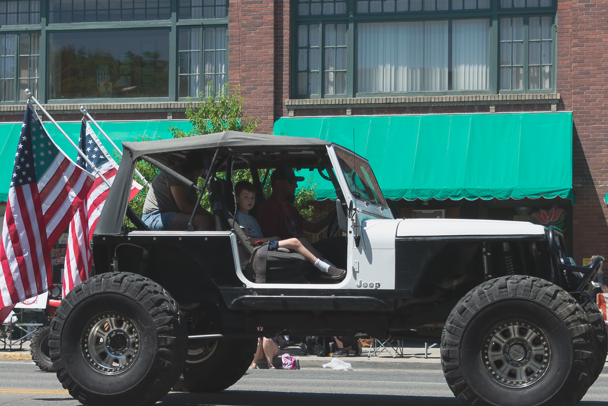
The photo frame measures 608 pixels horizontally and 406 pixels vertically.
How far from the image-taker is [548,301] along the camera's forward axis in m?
8.21

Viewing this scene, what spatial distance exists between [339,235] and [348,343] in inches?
363

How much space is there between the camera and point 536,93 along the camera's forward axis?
21.8 m

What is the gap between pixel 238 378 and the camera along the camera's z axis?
10800mm

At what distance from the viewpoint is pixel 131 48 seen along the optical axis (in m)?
24.0

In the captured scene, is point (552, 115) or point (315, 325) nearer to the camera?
point (315, 325)

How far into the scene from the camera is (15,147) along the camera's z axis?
76.2ft

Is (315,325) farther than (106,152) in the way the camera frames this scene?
No

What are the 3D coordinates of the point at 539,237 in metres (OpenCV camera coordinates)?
(1.97, 0.29, 8.63)

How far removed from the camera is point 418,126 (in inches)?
851

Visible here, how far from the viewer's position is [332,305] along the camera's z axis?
9012 mm

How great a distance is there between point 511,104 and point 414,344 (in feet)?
18.2

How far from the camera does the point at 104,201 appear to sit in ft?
32.9

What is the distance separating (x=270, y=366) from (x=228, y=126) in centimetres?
624

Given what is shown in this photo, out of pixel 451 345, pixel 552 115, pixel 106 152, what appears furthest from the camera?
pixel 552 115

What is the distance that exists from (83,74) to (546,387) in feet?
59.3

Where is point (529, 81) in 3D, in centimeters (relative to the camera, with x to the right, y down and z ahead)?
(483, -260, 2228)

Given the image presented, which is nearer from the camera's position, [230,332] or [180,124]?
[230,332]

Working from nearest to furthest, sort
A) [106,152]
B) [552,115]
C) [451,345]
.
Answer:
[451,345] < [106,152] < [552,115]

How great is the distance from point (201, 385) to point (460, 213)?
38.6 feet

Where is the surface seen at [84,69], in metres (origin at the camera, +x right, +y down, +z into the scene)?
(-5.16, -3.12, 24.16)

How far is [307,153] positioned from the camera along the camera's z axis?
9.65 meters

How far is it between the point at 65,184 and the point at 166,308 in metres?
2.70
